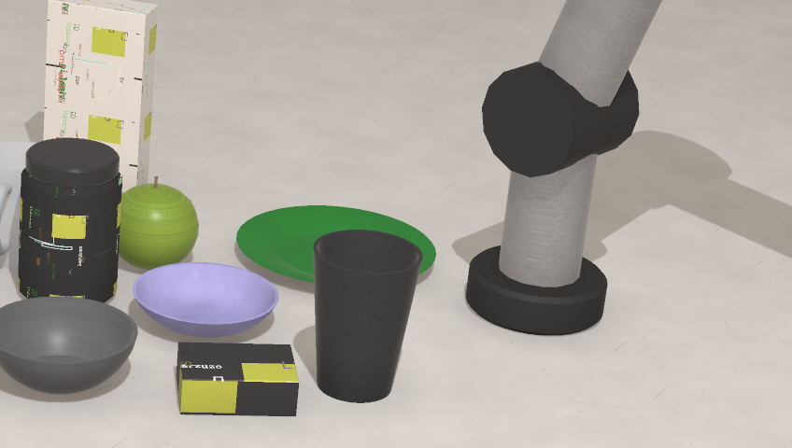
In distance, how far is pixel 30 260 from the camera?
5.268ft

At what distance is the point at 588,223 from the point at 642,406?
1.213ft

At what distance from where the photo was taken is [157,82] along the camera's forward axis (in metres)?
2.155

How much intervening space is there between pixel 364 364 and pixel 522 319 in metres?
0.200

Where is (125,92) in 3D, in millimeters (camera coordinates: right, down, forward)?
(-245, -119, 1822)

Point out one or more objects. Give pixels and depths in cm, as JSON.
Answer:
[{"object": "bowl", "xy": [205, 298], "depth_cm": 165.5}, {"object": "jar", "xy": [70, 220], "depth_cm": 158.2}]

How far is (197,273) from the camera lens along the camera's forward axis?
1.664 metres

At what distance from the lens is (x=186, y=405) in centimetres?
147.5

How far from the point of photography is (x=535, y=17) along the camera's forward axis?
8.297 ft

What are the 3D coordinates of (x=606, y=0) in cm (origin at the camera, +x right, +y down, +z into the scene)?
(16.3, -17.3, 155.5)

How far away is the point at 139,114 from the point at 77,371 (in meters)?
0.429

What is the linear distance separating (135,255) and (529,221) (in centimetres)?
32.9

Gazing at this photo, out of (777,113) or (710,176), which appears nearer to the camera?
(710,176)

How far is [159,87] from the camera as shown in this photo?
214.2 cm

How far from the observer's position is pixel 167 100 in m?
2.107

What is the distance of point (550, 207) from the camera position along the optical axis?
1644mm

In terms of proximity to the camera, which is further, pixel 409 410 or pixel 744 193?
pixel 744 193

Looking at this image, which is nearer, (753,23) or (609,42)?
(609,42)
